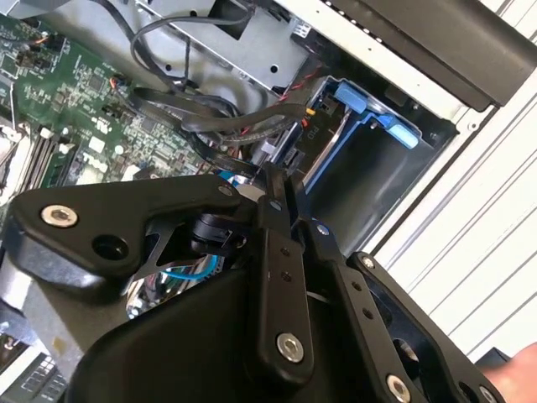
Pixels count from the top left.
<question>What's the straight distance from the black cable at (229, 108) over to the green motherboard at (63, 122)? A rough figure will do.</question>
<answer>0.17 m</answer>
